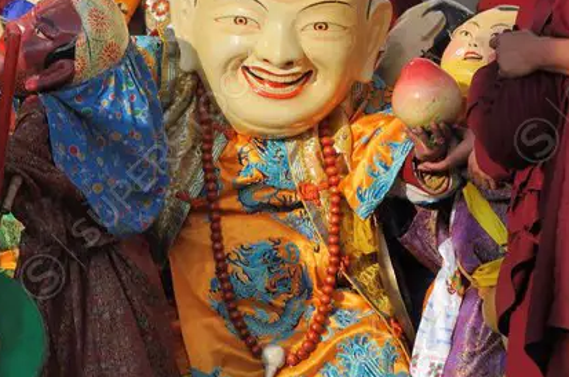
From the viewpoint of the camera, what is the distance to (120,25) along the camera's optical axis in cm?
1180

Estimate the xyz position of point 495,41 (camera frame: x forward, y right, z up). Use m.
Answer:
(10.89, 0.51, 0.36)

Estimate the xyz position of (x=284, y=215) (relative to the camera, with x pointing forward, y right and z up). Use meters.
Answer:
(12.35, 0.00, -0.07)

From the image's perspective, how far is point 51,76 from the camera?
11.5 metres

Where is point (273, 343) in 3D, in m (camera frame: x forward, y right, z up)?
(12.09, -0.03, -0.42)

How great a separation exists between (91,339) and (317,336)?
0.83 m

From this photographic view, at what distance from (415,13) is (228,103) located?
1.15 meters

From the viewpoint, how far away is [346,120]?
12.4 meters

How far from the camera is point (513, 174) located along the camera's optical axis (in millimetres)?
10807

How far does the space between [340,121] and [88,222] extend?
3.64ft

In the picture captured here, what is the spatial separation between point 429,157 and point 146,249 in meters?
0.79

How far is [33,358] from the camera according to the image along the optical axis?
10.8 metres

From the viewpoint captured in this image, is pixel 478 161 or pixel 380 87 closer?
pixel 478 161

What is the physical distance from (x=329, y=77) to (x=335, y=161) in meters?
0.28

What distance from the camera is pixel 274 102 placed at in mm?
12110

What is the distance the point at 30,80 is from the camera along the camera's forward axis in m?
11.5

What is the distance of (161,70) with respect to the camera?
12.3 metres

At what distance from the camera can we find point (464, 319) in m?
11.8

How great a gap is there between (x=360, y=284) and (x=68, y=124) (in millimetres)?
1094
